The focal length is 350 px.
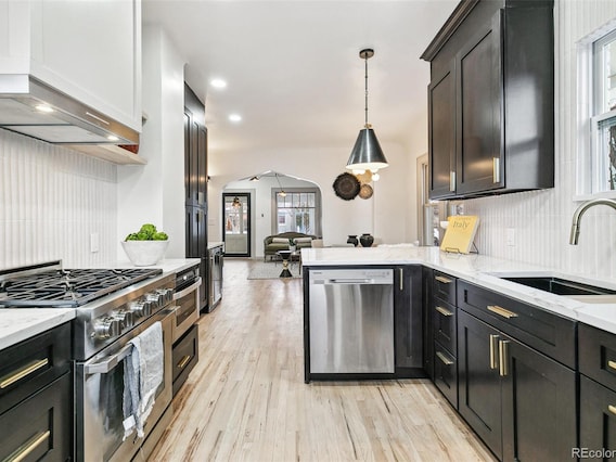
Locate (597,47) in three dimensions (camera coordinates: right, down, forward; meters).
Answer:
(1.42, -0.90, 1.79)

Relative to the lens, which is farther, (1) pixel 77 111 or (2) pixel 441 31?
(2) pixel 441 31

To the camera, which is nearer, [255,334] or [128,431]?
[128,431]

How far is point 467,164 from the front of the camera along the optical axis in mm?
2422

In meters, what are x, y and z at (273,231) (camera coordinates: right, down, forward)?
(-1.17, 0.02, 11.84)

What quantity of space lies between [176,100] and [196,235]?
5.00 feet

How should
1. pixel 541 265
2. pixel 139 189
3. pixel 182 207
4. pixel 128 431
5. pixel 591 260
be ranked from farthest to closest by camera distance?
pixel 182 207
pixel 139 189
pixel 541 265
pixel 591 260
pixel 128 431

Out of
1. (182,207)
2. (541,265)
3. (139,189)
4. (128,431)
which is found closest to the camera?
(128,431)

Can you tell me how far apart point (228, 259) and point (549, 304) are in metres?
10.9

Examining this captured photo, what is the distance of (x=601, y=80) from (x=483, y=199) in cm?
119

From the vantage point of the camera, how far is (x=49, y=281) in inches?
59.5

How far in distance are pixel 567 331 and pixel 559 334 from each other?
5cm

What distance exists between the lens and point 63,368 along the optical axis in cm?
110

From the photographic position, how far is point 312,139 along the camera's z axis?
22.9 feet

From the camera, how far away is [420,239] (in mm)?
6402

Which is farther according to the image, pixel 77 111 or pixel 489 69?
pixel 489 69

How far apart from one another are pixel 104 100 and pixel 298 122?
172 inches

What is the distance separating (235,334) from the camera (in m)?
3.71

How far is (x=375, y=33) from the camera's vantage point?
3109 millimetres

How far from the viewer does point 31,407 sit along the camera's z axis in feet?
3.14

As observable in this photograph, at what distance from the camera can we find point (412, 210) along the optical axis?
709 cm

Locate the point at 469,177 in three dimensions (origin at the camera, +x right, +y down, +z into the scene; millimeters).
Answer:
(1080, -361, 2412)

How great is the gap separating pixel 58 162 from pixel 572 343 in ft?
8.16
